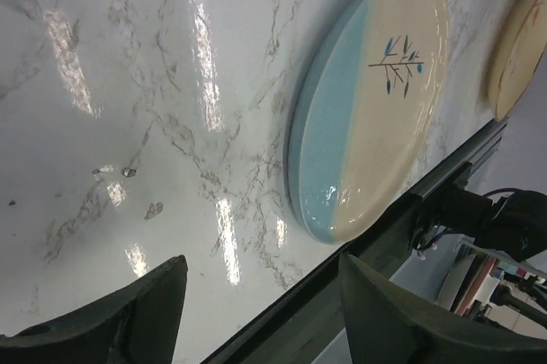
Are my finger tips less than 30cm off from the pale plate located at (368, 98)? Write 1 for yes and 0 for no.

1

